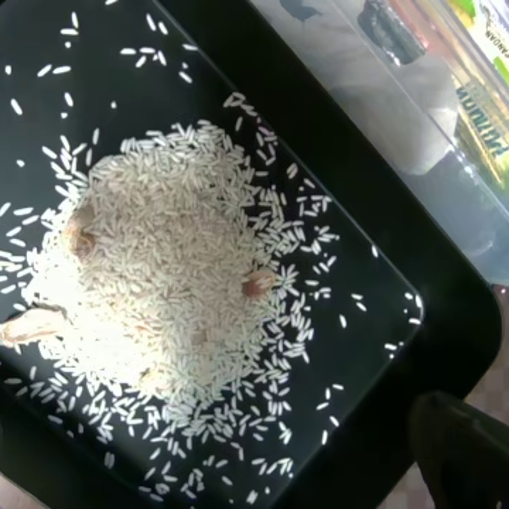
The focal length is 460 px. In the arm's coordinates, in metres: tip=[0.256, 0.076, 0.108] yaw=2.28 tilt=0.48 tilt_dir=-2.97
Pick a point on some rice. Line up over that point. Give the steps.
Rice: at (168, 269)
Going straight down, the gripper lands at: (133, 318)
Gap right in the picture ≈ 0.016 m
Gap up in the picture ≈ 0.022 m
Picture right, in the arm's axes = (cos(yaw), sin(yaw)) = (cos(2.28), sin(2.28)) = (-0.651, 0.759)
Picture up, in the arm's axes = (-sin(yaw), cos(yaw)) = (-0.759, -0.651)
Move = gap right · picture right + gap up · picture up = 0.016 · (-0.651, 0.759) + 0.022 · (-0.759, -0.651) = (-0.027, -0.002) m
Target = tip + move = (0.256, 0.076) + (-0.027, -0.002) = (0.229, 0.074) m
Distance to move = √((-0.027)² + (-0.002)²) = 0.027 m
Lined up before the move (within 0.02 m)? 0.027 ≥ 0.02, so no
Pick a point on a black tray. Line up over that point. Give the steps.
Black tray: at (453, 325)
Going straight down, the gripper lands at: (133, 318)
Gap right in the picture ≈ 0.161 m
Gap up in the picture ≈ -0.008 m
Picture right, in the arm's axes = (cos(yaw), sin(yaw)) = (cos(2.28), sin(2.28)) = (-0.651, 0.759)
Picture up, in the arm's axes = (-sin(yaw), cos(yaw)) = (-0.759, -0.651)
Move = gap right · picture right + gap up · picture up = 0.161 · (-0.651, 0.759) + (-0.008) · (-0.759, -0.651) = (-0.099, 0.127) m
Target = tip + move = (0.256, 0.076) + (-0.099, 0.127) = (0.157, 0.203) m
Distance to move = √((-0.099)² + 0.127²) = 0.161 m
Lined up before the move (within 0.02 m)? 0.161 ≥ 0.02, so no
